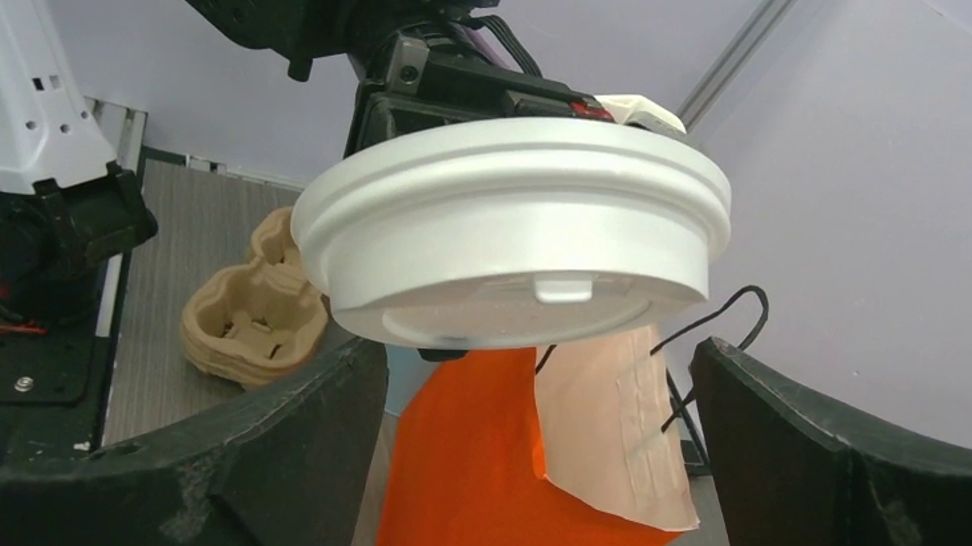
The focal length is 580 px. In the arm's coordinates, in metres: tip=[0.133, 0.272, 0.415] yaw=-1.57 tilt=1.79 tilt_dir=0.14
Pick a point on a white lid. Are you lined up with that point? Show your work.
White lid: pixel (508, 232)
Spot straight below the gripper: (538, 349)
Offset right in the picture ≈ -0.032 m
Offset up in the picture ≈ -0.033 m, ignoring height (the point only appears above the landing spot because of the viewpoint)
Picture right, in the arm's axes = (cos(yaw), sin(yaw)) = (cos(-1.57), sin(-1.57)) = (0.001, -1.000)
Picture up, in the arm's axes = (-sin(yaw), cos(yaw)) = (1.000, 0.001)
Move = offset right · picture right + offset up · picture up = -0.032 · (0.001, -1.000) + (-0.033) · (1.000, 0.001) = (-0.033, 0.032) m
Goal = tip + move = (0.133, 0.272) + (-0.033, 0.032) = (0.100, 0.304) m
Distance to move = √((-0.033)² + 0.032²) = 0.046 m
Lined up (within 0.02 m)? 0.046 ≥ 0.02, so no
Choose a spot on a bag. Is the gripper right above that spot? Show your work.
Bag: pixel (539, 492)
Spot straight below the gripper: (538, 349)
Offset right in the picture ≈ 0.081 m
Offset up in the picture ≈ 0.067 m, ignoring height (the point only appears below the landing spot because of the viewpoint)
Picture right, in the arm's axes = (cos(yaw), sin(yaw)) = (cos(-1.57), sin(-1.57)) = (0.001, -1.000)
Picture up, in the arm's axes = (-sin(yaw), cos(yaw)) = (1.000, 0.001)
Move = offset right · picture right + offset up · picture up = 0.081 · (0.001, -1.000) + 0.067 · (1.000, 0.001) = (0.067, -0.081) m
Goal = tip + move = (0.133, 0.272) + (0.067, -0.081) = (0.200, 0.191) m
Distance to move = √(0.067² + (-0.081)²) = 0.105 m
Lined up (within 0.02 m)? 0.105 ≥ 0.02, so no
